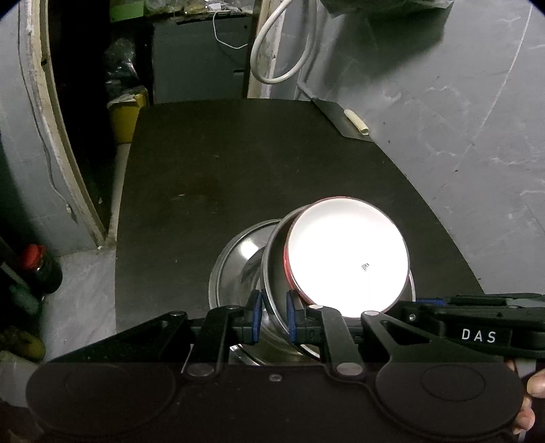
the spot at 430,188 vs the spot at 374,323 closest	the spot at 374,323
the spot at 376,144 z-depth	49.2 cm
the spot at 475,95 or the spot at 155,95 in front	the spot at 475,95
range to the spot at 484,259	29.5 cm
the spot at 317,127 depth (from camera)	48.3 cm
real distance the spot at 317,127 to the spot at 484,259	39.7 cm
